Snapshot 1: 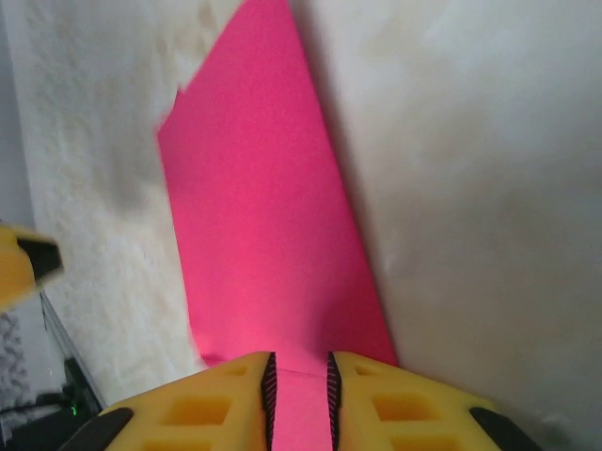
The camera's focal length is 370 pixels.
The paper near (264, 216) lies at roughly 10.7 cm from the camera.
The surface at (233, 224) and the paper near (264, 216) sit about 1.7 cm from each other.
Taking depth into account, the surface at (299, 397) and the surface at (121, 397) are 24.2 cm apart.
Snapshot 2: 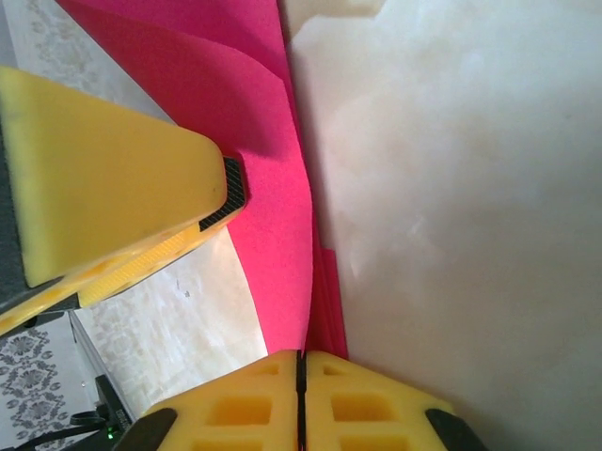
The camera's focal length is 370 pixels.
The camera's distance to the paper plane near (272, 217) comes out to 9.7 cm.
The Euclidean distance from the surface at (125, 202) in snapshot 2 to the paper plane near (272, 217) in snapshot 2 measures 4.0 cm.
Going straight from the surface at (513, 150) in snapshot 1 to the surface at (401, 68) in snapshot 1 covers 2.7 cm.
